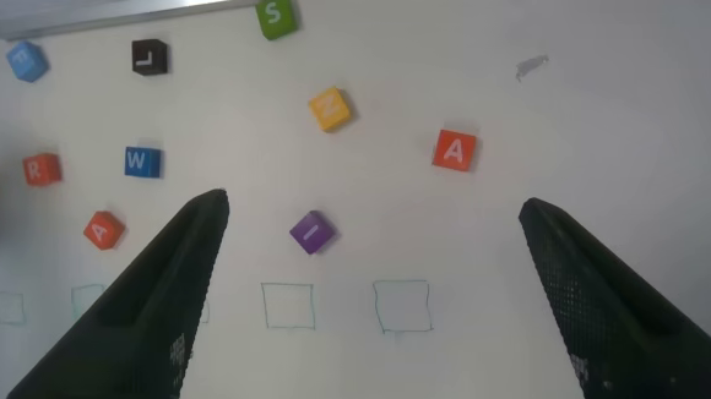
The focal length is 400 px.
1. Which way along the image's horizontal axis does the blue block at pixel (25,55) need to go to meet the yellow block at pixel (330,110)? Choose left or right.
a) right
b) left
a
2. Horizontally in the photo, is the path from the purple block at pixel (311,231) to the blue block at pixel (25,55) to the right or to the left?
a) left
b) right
a
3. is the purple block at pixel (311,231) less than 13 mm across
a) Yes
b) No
b
